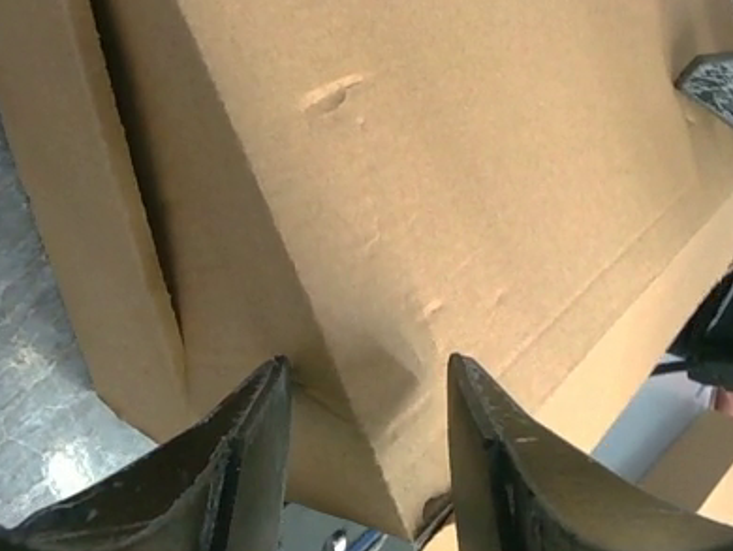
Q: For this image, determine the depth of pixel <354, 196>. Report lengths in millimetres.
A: 142 mm from the camera.
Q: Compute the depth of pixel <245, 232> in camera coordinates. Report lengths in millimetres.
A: Around 136 mm.
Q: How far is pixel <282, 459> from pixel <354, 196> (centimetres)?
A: They're about 5.1 cm apart.
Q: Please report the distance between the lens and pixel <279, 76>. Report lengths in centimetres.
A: 13.2 cm.
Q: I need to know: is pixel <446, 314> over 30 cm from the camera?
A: No.
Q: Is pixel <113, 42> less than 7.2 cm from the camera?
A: No.
